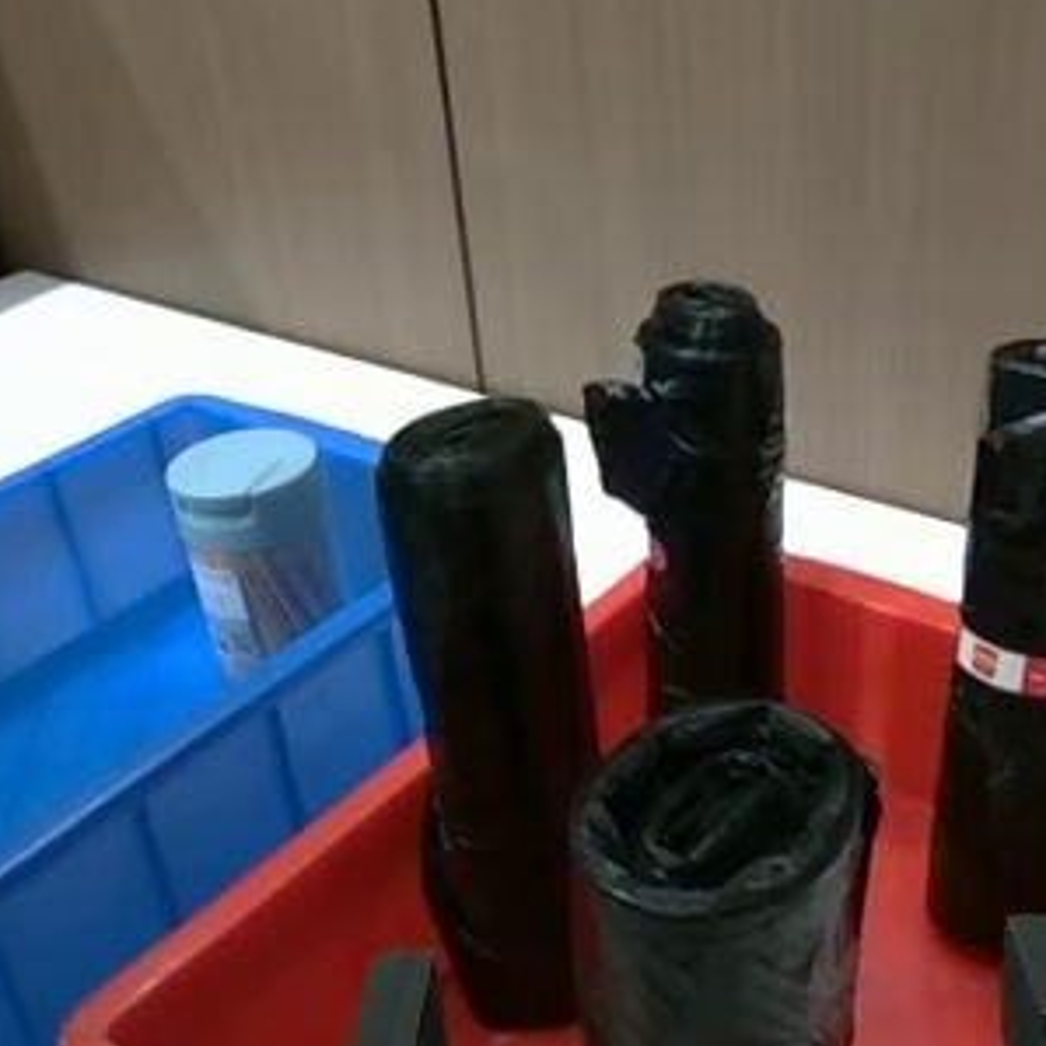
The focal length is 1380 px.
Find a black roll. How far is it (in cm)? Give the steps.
Location: (722, 830)
Edges: (582, 988), (851, 988)
Span in pixels = 851 - 582 = 269 px
Actual span ≈ 4.0 cm
Distance from the camera = focal length · actual span / span in pixels = 1380 · 4.0 / 269 = 20.5 cm
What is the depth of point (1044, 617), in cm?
32.7
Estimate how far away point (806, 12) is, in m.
0.516
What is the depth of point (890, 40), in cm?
50.3
